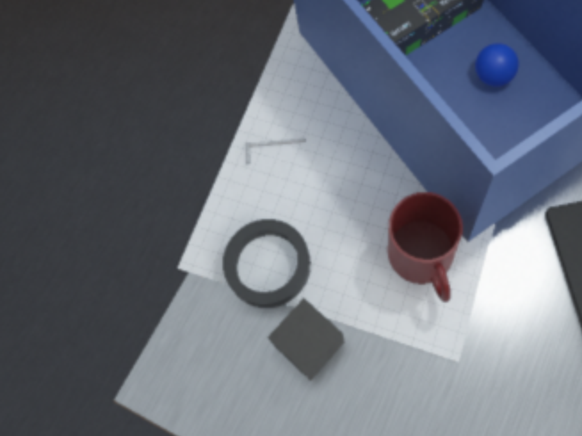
Measured from the camera, the closer of the spot at pixel (x=95, y=180) and the spot at pixel (x=269, y=319) is the spot at pixel (x=269, y=319).
Measured from the camera, the block at (x=307, y=339) is eighty-two centimetres away.
Going straight from the spot at pixel (x=32, y=223) to the block at (x=307, y=339) covers one hundred six centimetres.
From where the picture was taken, the spot at pixel (x=442, y=171) is about eighty-two centimetres away.
In the real scene, the spot at pixel (x=349, y=36) and the spot at pixel (x=452, y=98) are separated by twenty centimetres, point to point.
The estimated depth of the spot at pixel (x=32, y=223) from the camera is one hundred sixty-nine centimetres.
